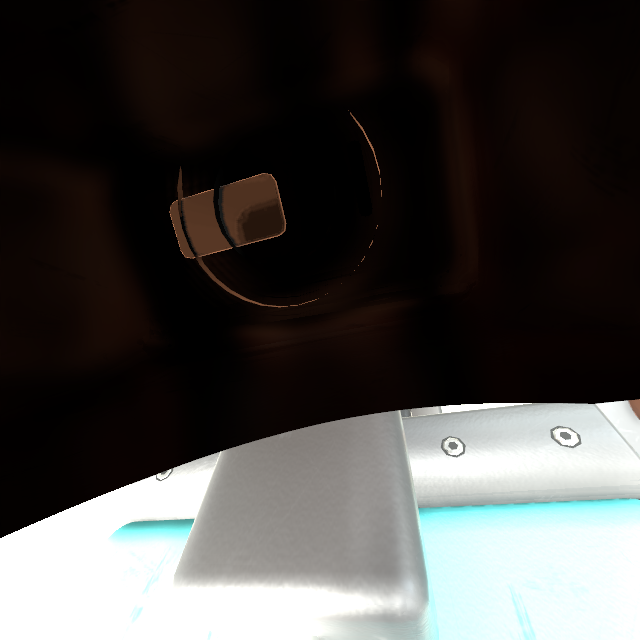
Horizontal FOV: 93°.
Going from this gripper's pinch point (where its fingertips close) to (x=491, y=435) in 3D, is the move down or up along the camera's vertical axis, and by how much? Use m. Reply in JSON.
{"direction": "down", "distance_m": 0.028}

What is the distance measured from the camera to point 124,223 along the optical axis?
63 mm

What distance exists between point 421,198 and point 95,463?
5.7 cm

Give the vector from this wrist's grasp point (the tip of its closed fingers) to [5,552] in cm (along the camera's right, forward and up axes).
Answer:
(-28.7, 10.0, -20.3)

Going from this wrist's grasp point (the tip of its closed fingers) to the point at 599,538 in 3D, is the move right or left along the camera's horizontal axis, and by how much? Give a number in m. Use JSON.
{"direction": "right", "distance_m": 0.025}

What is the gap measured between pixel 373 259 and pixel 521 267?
2.7cm

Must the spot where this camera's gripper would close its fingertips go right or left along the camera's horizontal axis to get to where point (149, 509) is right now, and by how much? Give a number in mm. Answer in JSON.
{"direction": "left", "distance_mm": 57}

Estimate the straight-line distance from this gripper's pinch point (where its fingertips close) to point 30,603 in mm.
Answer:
391

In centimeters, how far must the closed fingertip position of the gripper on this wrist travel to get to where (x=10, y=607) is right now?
38.5

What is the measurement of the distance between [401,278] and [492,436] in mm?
38

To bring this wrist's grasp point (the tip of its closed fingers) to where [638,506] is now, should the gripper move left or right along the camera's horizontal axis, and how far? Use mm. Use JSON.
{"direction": "right", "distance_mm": 33}

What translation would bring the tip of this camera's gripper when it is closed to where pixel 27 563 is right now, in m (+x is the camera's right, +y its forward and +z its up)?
(-0.281, 0.112, -0.223)

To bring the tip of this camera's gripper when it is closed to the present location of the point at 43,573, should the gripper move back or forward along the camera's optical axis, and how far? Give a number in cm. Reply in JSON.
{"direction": "forward", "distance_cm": 12.2}

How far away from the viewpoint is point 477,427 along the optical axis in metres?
0.065

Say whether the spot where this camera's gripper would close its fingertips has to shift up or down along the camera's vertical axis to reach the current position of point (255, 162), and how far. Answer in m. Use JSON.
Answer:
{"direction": "up", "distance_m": 0.027}

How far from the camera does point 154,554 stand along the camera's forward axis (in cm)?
6.1

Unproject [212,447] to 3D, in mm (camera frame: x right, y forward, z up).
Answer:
(-7, 18, -8)

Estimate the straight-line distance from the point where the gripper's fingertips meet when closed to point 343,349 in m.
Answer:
0.120

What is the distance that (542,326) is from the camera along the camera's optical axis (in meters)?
0.026

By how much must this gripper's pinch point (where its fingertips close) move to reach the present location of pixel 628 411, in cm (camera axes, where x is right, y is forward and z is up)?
(58.0, 42.3, -18.1)
